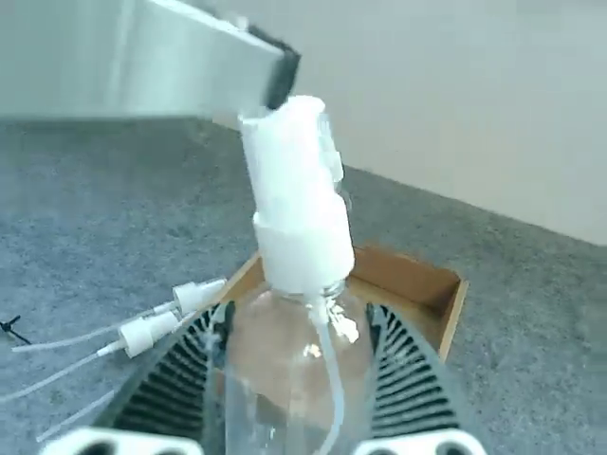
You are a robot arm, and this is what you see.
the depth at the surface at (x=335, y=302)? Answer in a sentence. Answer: The range from the camera to the surface at (x=335, y=302) is 4.1 inches.
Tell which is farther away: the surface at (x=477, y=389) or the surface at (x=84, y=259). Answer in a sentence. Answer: As for the surface at (x=477, y=389) and the surface at (x=84, y=259), the farther away is the surface at (x=84, y=259).
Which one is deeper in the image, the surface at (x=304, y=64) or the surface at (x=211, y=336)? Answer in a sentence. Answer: In this photo, of the surface at (x=211, y=336) and the surface at (x=304, y=64), the more distant one is the surface at (x=304, y=64).
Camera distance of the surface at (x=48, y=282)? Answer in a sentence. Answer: The range from the camera to the surface at (x=48, y=282) is 13.9 inches.
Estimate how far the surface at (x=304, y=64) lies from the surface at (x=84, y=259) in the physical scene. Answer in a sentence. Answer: Between the surface at (x=84, y=259) and the surface at (x=304, y=64), the distance is 12.1 inches.
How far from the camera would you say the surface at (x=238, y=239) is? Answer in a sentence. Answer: The picture puts the surface at (x=238, y=239) at a depth of 16.0 inches.
